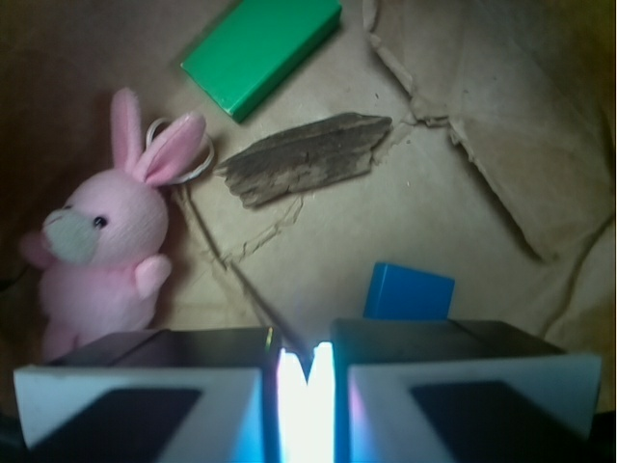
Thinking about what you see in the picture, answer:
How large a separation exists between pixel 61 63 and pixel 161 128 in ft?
0.137

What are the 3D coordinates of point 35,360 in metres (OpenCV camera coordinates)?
(-0.124, 0.060, 0.142)

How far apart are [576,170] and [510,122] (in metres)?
0.033

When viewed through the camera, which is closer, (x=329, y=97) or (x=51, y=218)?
(x=51, y=218)

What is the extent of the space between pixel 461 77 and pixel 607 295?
10.4 centimetres

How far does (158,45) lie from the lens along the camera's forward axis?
124 millimetres

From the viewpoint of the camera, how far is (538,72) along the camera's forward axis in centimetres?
12.1

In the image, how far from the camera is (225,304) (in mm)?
135

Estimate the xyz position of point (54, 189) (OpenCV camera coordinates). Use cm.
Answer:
(-10.3, -2.0, 13.1)

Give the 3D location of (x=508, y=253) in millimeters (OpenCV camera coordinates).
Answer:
(90, 7, 128)

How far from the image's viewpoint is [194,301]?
5.38 inches

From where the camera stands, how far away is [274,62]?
11.9cm

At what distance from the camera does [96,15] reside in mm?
105

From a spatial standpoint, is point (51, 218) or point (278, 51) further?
point (278, 51)

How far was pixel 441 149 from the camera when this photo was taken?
0.129 metres

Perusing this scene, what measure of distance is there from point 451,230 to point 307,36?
9.6 cm

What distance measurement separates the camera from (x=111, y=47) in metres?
0.115

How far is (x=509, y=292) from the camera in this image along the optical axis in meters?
0.128

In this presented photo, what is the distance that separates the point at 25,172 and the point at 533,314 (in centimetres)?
21.7

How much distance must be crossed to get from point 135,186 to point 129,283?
0.114ft

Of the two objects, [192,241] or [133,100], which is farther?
[192,241]
